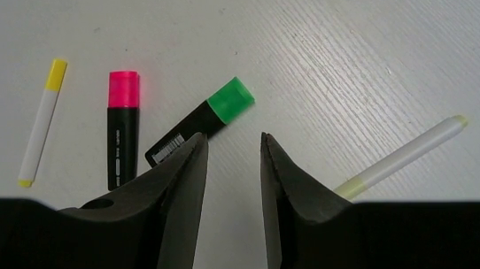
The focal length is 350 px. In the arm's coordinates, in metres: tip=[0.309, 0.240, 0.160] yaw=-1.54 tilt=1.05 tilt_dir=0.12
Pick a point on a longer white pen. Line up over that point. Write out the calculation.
Longer white pen: pixel (36, 142)
Where the gripper would land: (267, 150)
Error right in the picture ≈ -0.216 m
Error up in the picture ≈ 0.006 m
Picture right, in the arm's axes = (cos(yaw), sin(yaw)) = (cos(-1.54), sin(-1.54)) = (0.031, -1.000)
Picture up, in the arm's axes = (-sin(yaw), cos(yaw)) = (1.000, 0.031)
Move = error right · picture right + error up · picture up = -0.216 · (0.031, -1.000) + 0.006 · (1.000, 0.031) = (-0.001, 0.216) m
New position = tip + move = (0.309, 0.240) + (-0.001, 0.216) = (0.308, 0.456) m
Length of the move = √((-0.001)² + 0.216²) = 0.216 m
Lined up before moving (within 0.02 m)? 0.216 ≥ 0.02, so no
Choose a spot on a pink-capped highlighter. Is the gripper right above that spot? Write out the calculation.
Pink-capped highlighter: pixel (122, 124)
Where the gripper would land: (267, 150)
Error right in the picture ≈ -0.125 m
Error up in the picture ≈ 0.021 m
Picture right, in the arm's axes = (cos(yaw), sin(yaw)) = (cos(-1.54), sin(-1.54)) = (0.031, -1.000)
Picture up, in the arm's axes = (-sin(yaw), cos(yaw)) = (1.000, 0.031)
Move = error right · picture right + error up · picture up = -0.125 · (0.031, -1.000) + 0.021 · (1.000, 0.031) = (0.017, 0.126) m
New position = tip + move = (0.309, 0.240) + (0.017, 0.126) = (0.326, 0.366) m
Length of the move = √(0.017² + 0.126²) = 0.127 m
Lined up (within 0.02 m)? 0.127 ≥ 0.02, so no
